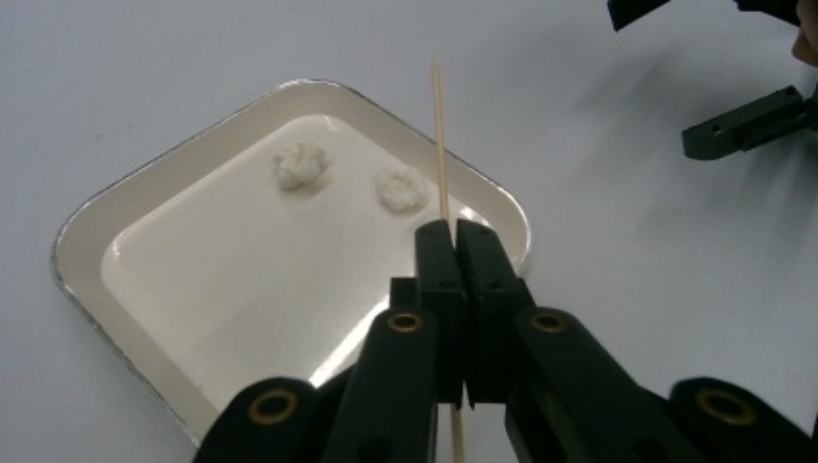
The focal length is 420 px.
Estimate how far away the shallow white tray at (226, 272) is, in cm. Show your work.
True span ≈ 15.1 cm
Edges: (114, 345), (435, 153)
Span in pixels = √((435 - 114)² + (345 - 153)²) = 374 px
Distance from the camera = focal length × true span / span in pixels = 420 × 15.1 / 374 = 17.0 cm
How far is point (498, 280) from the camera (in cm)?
7.9
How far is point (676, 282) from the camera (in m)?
0.196
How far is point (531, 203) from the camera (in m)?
0.214
